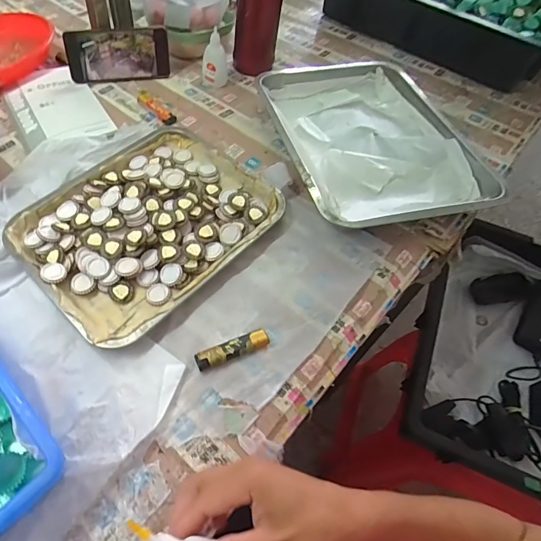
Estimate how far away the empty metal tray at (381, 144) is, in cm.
59.5
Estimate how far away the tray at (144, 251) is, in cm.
50.5
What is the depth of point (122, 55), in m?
0.654
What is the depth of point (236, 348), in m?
0.412
